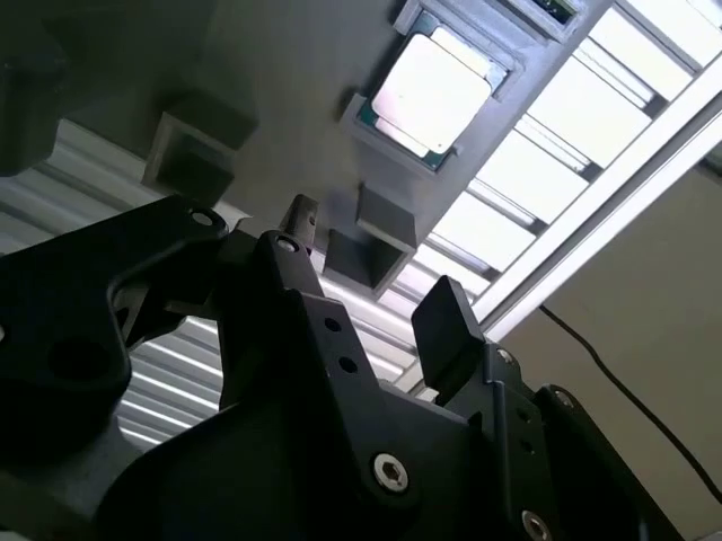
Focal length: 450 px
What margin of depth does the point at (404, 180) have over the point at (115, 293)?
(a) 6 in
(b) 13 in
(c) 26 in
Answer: a
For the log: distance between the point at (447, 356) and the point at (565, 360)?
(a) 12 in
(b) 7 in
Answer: a
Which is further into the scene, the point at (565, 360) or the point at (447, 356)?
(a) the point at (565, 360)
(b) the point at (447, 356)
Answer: a
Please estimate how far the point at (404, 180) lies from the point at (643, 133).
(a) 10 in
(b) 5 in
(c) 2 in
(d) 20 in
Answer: b
